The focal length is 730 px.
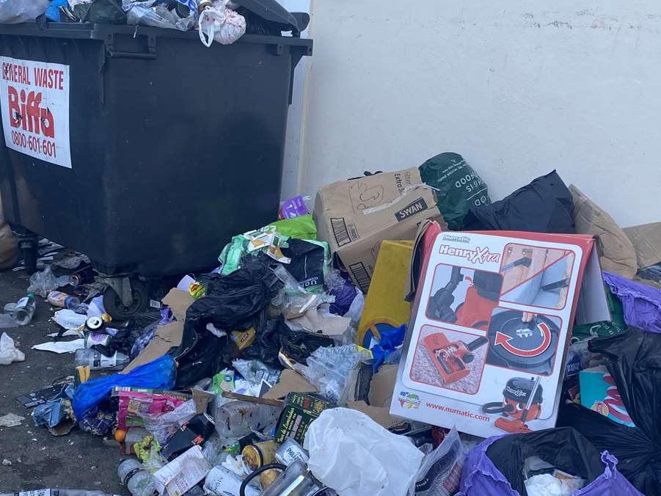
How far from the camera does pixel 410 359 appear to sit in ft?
8.89

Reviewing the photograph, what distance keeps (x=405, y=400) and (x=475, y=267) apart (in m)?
0.56

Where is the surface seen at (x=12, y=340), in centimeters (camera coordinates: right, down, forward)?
(-165, 48, 367)

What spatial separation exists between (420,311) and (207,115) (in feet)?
5.78

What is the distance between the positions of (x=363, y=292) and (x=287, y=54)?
1498 mm

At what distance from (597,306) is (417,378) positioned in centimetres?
68

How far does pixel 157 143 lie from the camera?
3.69 metres

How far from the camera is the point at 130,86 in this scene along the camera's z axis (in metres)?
3.50

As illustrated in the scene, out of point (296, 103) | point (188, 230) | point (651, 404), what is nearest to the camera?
point (651, 404)

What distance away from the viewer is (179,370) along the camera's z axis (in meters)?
3.19

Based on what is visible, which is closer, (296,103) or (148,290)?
(148,290)

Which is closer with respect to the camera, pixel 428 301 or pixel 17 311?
pixel 428 301

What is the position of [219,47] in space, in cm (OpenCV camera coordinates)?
(-58, -104, 381)

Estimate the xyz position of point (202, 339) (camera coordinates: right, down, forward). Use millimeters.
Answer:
(-583, 415, 3262)

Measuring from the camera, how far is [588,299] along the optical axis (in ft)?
8.75

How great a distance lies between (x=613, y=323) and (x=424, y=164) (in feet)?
4.96

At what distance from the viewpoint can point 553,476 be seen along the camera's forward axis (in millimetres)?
2142

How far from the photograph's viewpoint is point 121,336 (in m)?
3.77

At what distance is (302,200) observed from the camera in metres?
4.42

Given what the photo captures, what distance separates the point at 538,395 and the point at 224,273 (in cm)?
180

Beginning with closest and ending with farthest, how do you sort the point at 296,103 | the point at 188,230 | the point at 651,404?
1. the point at 651,404
2. the point at 188,230
3. the point at 296,103

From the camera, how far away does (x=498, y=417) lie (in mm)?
2556

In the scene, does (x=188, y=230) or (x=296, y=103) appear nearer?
(x=188, y=230)
